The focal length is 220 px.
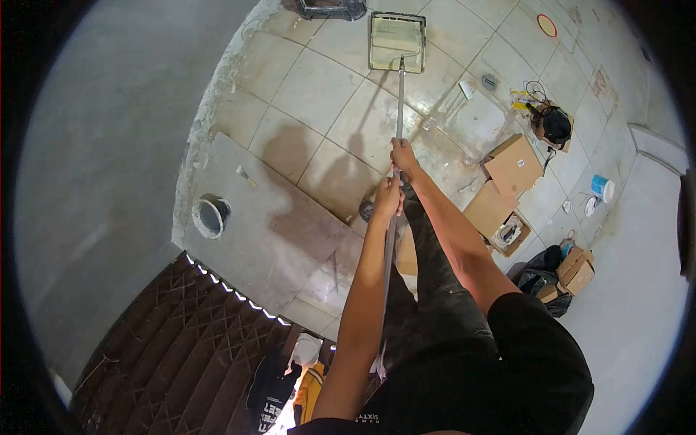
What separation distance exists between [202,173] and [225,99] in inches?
22.42

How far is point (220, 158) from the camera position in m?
1.232

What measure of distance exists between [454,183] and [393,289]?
748 millimetres

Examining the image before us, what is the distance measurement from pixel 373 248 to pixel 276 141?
3.401ft

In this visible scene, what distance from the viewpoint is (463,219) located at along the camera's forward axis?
382 mm

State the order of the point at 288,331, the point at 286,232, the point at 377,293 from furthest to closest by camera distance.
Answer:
the point at 288,331 → the point at 286,232 → the point at 377,293

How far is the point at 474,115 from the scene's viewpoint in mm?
951

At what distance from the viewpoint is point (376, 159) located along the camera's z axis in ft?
3.881

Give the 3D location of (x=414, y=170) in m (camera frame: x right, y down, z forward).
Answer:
(0.140, -0.126, 0.491)

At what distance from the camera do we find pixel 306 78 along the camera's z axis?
98.6 cm

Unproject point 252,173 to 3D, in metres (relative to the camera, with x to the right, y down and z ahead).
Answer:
(-0.635, -0.320, 1.267)

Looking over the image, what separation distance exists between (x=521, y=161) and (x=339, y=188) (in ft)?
3.433

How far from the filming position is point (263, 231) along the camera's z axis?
1469 millimetres

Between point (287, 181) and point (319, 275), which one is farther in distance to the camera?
point (319, 275)

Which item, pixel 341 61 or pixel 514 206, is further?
pixel 514 206

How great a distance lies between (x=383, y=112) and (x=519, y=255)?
1.316 metres

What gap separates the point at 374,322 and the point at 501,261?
1375 millimetres

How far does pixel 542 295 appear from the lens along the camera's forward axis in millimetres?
1070

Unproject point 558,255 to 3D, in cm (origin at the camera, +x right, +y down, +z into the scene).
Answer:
(158.8, 24.0, 116.1)

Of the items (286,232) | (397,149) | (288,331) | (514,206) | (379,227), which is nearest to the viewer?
(379,227)

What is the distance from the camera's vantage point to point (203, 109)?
1093 millimetres

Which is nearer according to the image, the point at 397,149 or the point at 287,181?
the point at 397,149

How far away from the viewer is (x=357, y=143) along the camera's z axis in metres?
1.143
